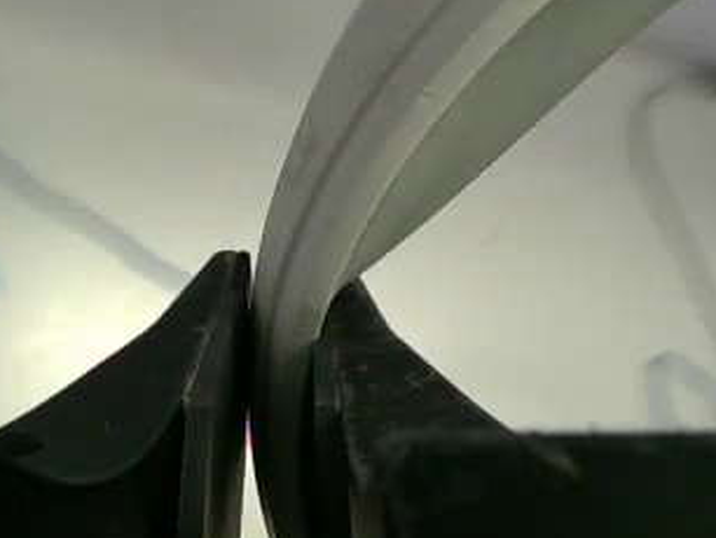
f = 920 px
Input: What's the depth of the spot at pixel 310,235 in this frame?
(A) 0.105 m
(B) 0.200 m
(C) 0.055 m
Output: A
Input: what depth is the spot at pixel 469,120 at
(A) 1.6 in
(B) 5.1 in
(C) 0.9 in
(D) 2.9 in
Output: B
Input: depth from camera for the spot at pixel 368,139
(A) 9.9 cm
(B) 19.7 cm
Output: A
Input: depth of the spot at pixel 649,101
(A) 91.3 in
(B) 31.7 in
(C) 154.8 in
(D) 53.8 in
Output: B
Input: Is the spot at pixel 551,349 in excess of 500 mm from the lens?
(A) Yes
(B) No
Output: A
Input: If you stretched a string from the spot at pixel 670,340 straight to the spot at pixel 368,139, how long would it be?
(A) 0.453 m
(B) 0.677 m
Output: B
